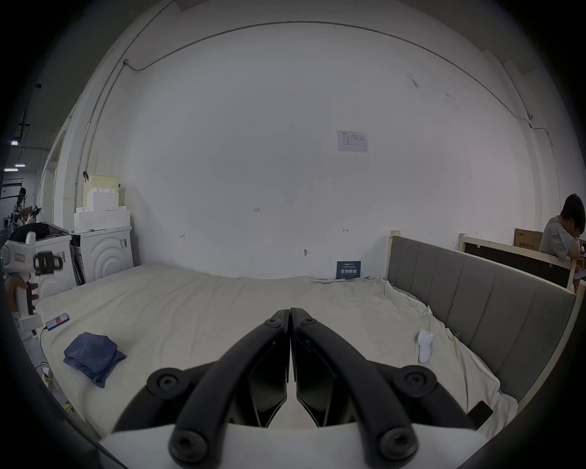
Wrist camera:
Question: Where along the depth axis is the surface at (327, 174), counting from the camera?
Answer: 112.4 cm.

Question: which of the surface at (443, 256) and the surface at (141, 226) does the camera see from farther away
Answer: The surface at (141, 226).

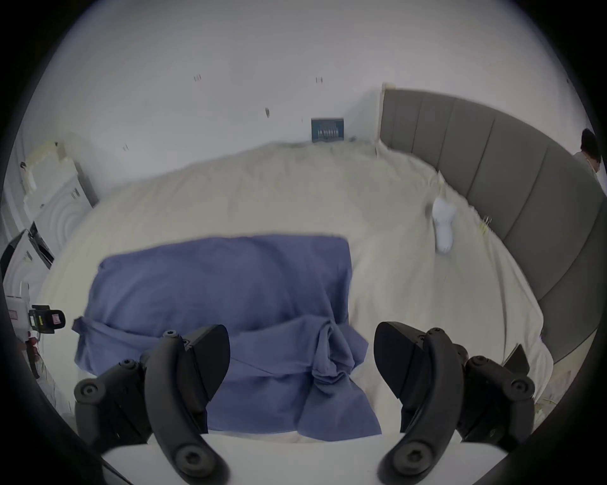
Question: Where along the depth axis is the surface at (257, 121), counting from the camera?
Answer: 78.4 cm.

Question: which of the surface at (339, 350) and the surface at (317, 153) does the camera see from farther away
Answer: The surface at (317, 153).

